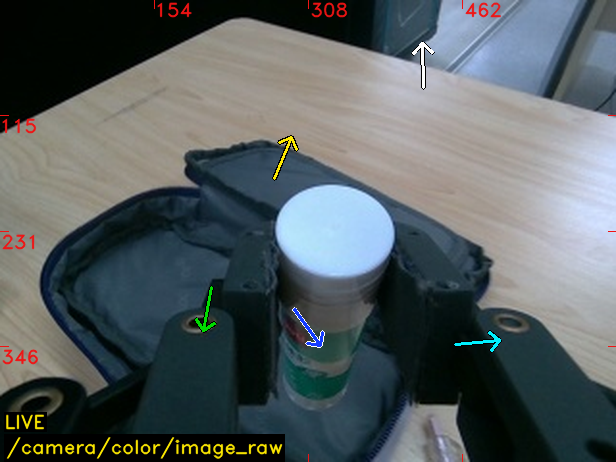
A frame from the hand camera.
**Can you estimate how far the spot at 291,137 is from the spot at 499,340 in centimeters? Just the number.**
34.2

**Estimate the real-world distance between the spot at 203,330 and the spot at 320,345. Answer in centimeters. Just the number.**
4.7

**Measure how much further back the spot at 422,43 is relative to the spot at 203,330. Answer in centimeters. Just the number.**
170.0

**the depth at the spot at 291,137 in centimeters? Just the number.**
39.0

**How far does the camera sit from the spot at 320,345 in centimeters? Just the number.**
10.8

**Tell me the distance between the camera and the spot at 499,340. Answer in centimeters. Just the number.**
6.7

